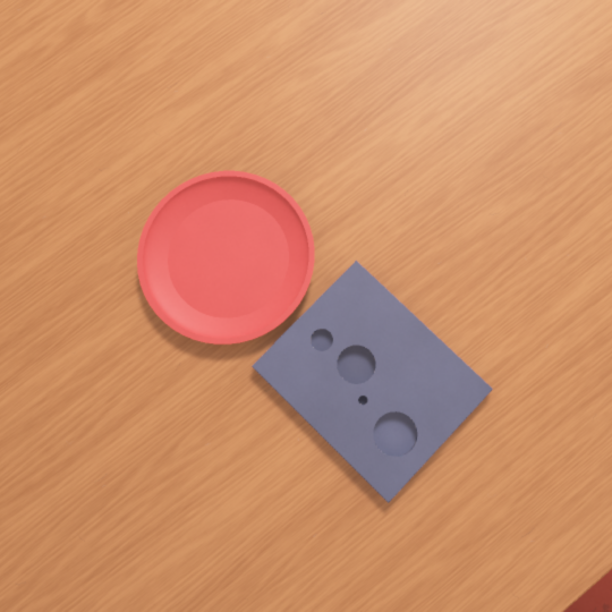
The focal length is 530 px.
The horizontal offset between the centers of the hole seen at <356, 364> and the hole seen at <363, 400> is 1 inch.
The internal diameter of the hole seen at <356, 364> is 1 inch.
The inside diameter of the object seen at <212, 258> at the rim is 5 inches.
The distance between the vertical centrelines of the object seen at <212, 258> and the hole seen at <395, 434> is 7 inches.
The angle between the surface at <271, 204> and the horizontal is 20 deg.
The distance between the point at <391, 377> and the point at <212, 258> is 7 inches.
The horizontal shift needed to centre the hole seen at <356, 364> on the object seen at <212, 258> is 5 inches.
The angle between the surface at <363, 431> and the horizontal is 0 deg.
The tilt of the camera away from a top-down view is 10 deg.
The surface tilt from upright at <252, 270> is 90 deg.
